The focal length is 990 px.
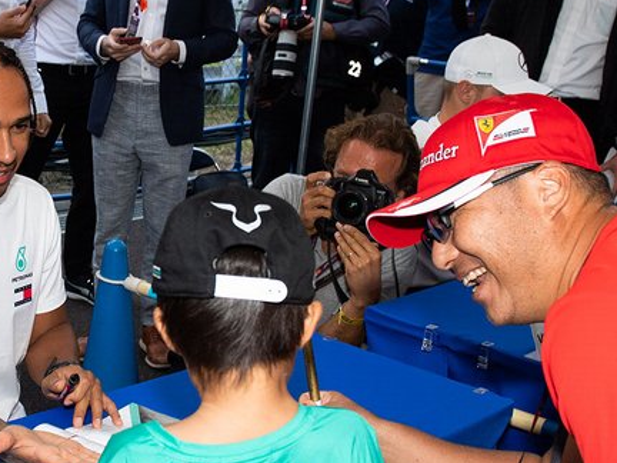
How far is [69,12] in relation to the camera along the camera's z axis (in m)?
5.36

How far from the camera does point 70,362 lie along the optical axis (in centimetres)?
249

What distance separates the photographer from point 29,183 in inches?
104

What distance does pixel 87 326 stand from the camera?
5.15m

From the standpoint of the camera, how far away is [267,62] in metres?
5.36

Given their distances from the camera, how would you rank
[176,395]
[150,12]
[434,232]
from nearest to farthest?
1. [434,232]
2. [176,395]
3. [150,12]

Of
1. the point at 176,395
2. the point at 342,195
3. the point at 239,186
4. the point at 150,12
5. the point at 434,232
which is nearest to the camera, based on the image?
the point at 239,186

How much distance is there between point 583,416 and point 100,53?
3723 mm

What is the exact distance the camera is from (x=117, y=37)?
4.66 m

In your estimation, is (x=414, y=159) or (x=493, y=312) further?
(x=414, y=159)

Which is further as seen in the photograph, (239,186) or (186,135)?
(186,135)

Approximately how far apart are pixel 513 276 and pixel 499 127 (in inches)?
10.6

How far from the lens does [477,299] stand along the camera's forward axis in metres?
1.92

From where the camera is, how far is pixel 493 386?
3.08 metres

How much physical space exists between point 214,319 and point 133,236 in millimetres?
5245

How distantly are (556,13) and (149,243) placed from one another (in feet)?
7.21

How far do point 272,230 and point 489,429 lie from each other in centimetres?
125

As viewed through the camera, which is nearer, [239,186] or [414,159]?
[239,186]

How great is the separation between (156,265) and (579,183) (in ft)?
2.58

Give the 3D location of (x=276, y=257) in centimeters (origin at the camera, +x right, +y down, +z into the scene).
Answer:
(-5, 4, 151)

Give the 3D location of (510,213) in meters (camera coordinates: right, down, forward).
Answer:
(0.36, -0.03, 1.79)

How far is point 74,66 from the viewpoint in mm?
5386

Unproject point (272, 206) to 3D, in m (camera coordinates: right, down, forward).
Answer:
(-0.06, -0.04, 1.58)
